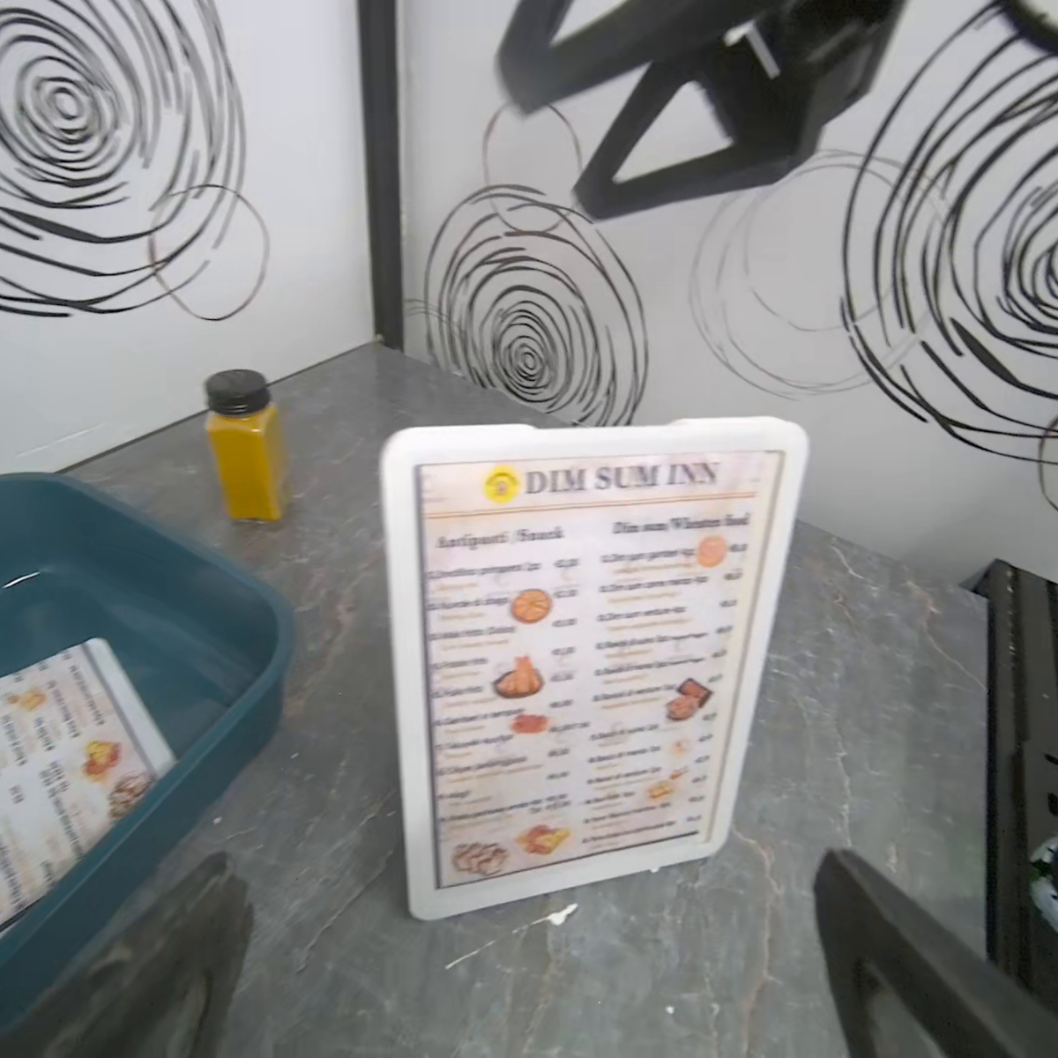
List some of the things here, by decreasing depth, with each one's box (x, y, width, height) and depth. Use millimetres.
yellow spice bottle: [205, 369, 83, 152], 428 mm
white menu board: [384, 421, 420, 496], 239 mm

